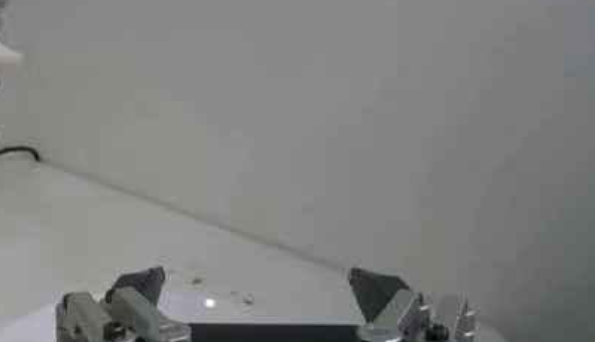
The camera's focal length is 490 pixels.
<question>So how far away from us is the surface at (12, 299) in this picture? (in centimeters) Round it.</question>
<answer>Approximately 37cm</answer>
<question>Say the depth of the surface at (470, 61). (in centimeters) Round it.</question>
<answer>Approximately 56cm</answer>
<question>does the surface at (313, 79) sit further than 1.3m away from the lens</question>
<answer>No</answer>
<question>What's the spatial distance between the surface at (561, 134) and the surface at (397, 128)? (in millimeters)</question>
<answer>Approximately 170mm</answer>
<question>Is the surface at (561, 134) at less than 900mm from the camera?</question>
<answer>Yes</answer>
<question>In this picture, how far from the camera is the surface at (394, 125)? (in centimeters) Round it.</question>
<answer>Approximately 58cm</answer>
